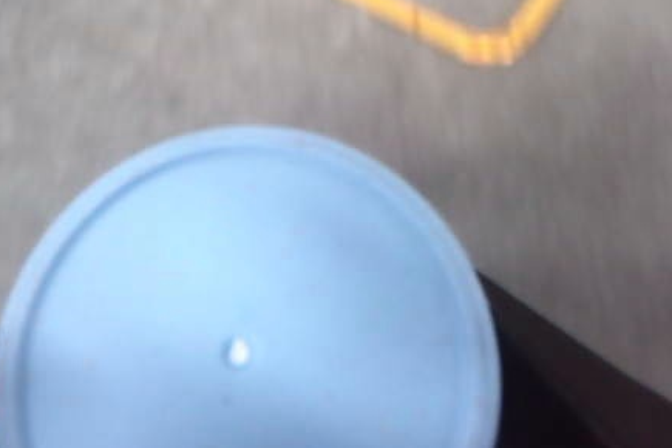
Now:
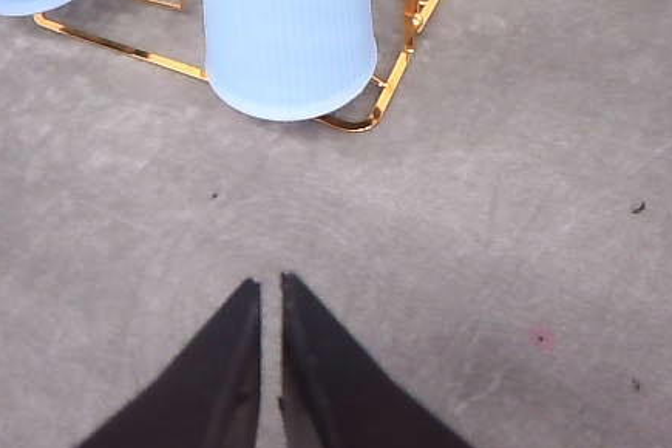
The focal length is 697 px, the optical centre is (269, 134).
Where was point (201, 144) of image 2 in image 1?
[218, 52]
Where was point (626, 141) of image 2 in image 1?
out of view
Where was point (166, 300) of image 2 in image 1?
hidden
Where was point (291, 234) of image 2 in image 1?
hidden
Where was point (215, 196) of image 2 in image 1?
hidden
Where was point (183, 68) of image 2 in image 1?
out of view
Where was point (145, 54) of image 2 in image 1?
out of view
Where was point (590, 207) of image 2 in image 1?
out of view
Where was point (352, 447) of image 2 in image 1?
on the gripper
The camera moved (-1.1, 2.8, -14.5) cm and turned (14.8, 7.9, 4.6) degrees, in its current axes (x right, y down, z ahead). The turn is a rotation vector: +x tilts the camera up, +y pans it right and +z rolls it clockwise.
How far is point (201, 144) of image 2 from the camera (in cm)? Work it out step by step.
Match in image 1: (218, 52)
Lens distortion: small
Without the rotation = (218, 52) rotated by (-14.8, -7.9, -4.6) degrees = (120, 242)
Parallax in y = 242 - 144 = 98 px
Pixels from centre = 242 - 134 = 108 px
Depth = (focal length · move down - pixels from centre · move ahead) / parallax = (697 · 2.8 - 108 · (-14.5)) / 98 = (1951.6 - (-1566)) / 98 = 3517.6 / 98 = 35.9 cm
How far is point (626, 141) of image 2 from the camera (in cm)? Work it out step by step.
Match in image 1: out of view, so can't triangulate
Estimated depth ≈ 33.2 cm
